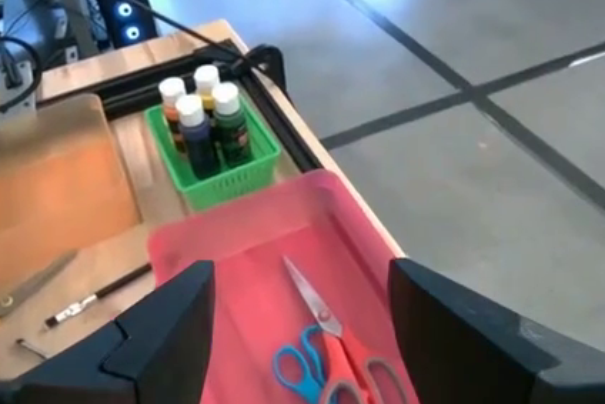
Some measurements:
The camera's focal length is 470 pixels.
what's the side-to-side gap from the fingers to the red-handled scissors at (350, 380)
Tell me briefly. Roughly 5.3 centimeters to the right.
Let me know the depth of the red-handled scissors at (350, 380). Tell me briefly. It's roughly 35.7 centimeters from the lens.
